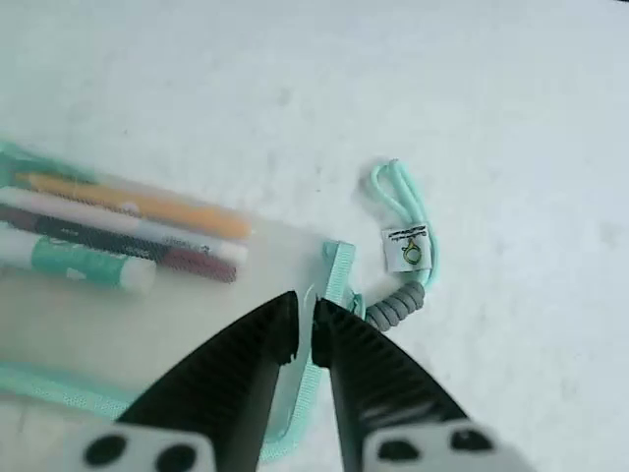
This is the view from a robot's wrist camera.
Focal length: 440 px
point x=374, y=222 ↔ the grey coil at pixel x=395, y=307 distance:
58 mm
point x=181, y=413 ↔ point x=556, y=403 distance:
251 mm
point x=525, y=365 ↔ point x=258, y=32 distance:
279 mm
